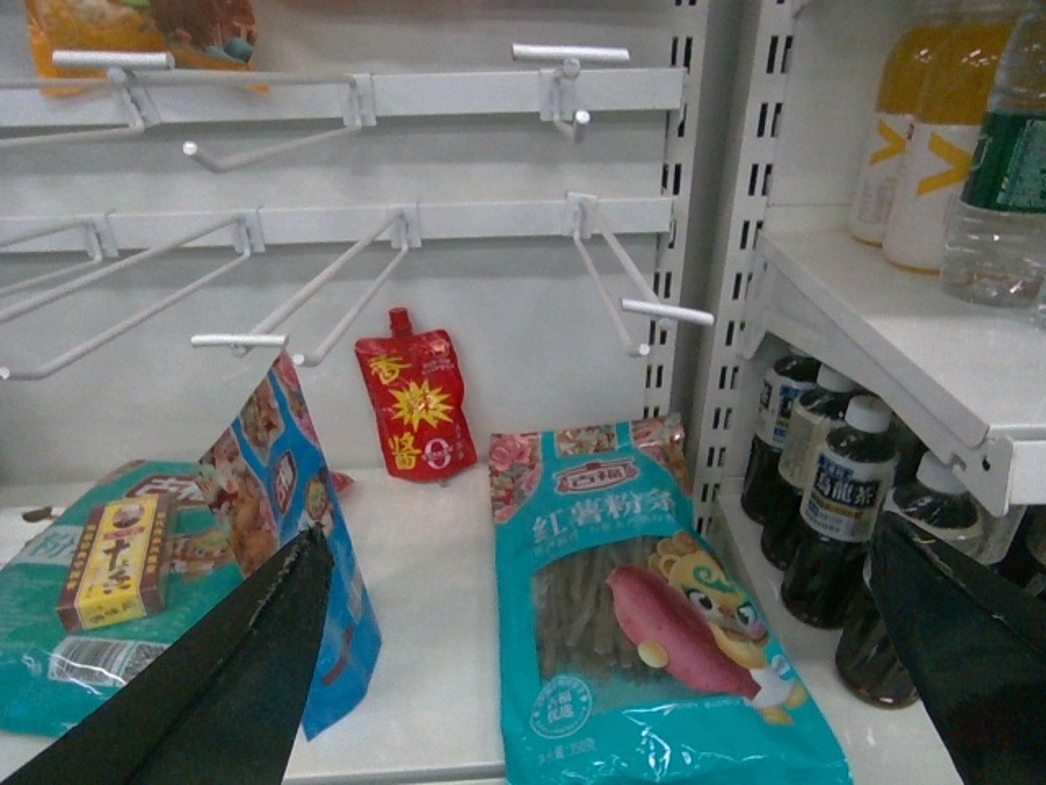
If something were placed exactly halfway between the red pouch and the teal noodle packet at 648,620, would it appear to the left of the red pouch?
no
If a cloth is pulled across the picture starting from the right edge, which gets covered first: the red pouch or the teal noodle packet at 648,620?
the teal noodle packet
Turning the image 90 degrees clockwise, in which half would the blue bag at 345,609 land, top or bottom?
top
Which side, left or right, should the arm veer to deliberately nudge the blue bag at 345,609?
left
